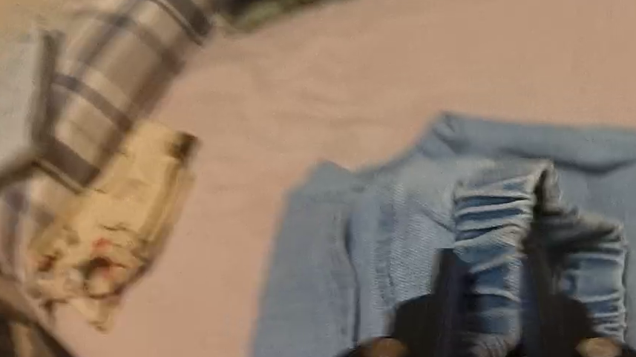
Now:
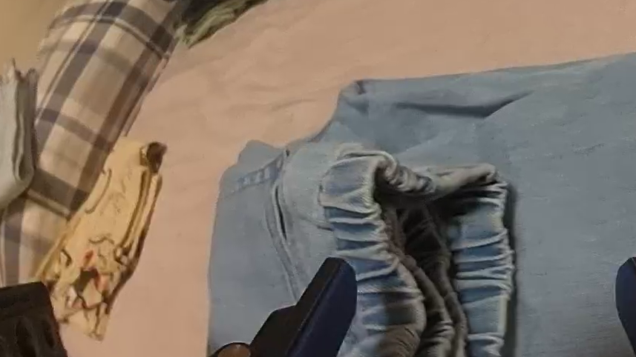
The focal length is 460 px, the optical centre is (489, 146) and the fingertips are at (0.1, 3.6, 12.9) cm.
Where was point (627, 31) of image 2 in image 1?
out of view
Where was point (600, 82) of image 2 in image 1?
out of view
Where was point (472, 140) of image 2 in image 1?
[585, 196]
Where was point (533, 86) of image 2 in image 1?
out of view
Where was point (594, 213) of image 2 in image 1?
out of view
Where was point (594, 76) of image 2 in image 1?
out of view
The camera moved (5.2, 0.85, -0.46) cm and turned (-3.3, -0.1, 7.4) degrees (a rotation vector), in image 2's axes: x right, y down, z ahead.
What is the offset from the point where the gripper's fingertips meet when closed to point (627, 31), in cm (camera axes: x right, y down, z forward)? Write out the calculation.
Same point in image 1: out of view, so can't triangulate
Estimated depth ~ 22.5 cm
Right of the camera ~ 7.1 cm
Down from the camera ~ -5.9 cm
From the fingertips = (right, down, depth) - fingertips = (7.1, -5.9, 22.5) - (0.1, 3.6, 12.9) = (7.0, -9.5, 9.6) cm
Between the fingers? no
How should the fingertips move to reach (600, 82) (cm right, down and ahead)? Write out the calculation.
Same point in image 1: out of view, so can't triangulate
Estimated depth ~ 18.4 cm
Right of the camera = (x - centre x) * depth / focal length = (600 - 489) * 18.4 / 460 = 4.4 cm
Down from the camera = (y - centre y) * depth / focal length = (82 - 146) * 18.4 / 460 = -2.6 cm
From the fingertips = (right, down, depth) - fingertips = (4.4, -2.6, 18.4) - (0.1, 3.6, 12.9) = (4.3, -6.2, 5.5) cm
Between the fingers? no
